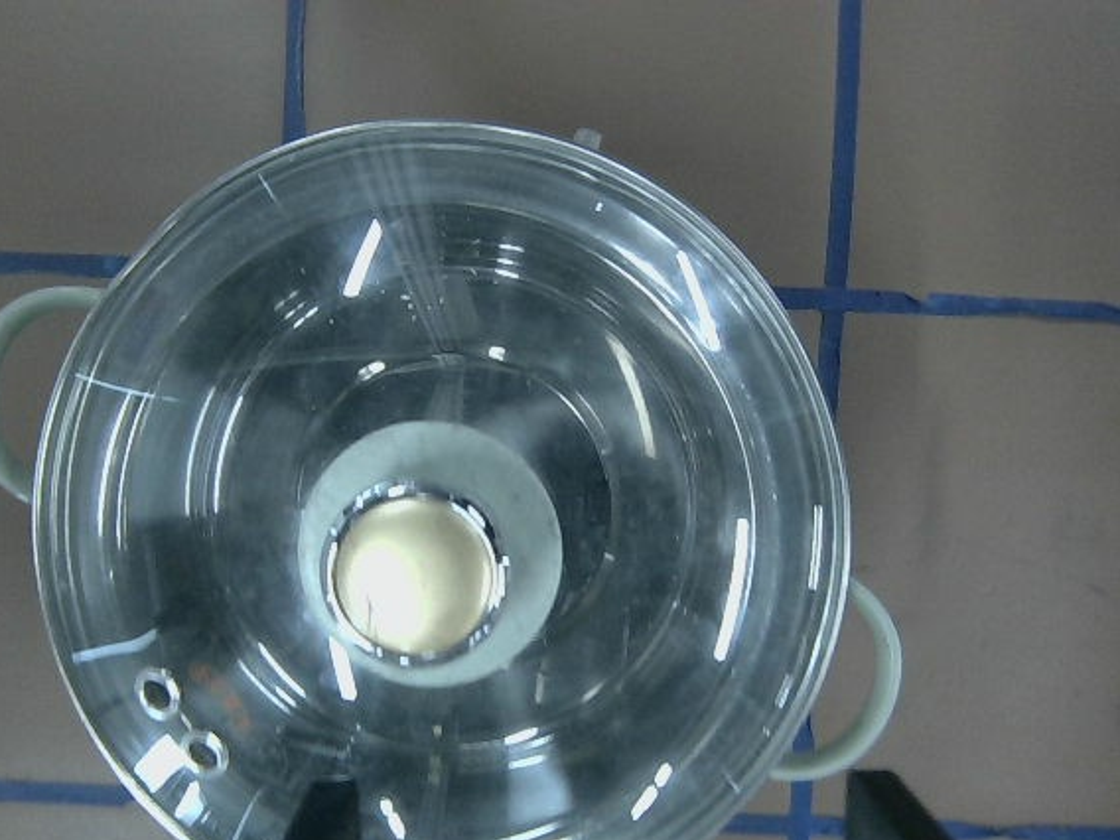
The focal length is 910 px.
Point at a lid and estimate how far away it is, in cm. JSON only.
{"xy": [440, 488], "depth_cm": 21.9}
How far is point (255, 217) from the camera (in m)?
0.272
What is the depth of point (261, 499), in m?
0.339
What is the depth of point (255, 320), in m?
0.305
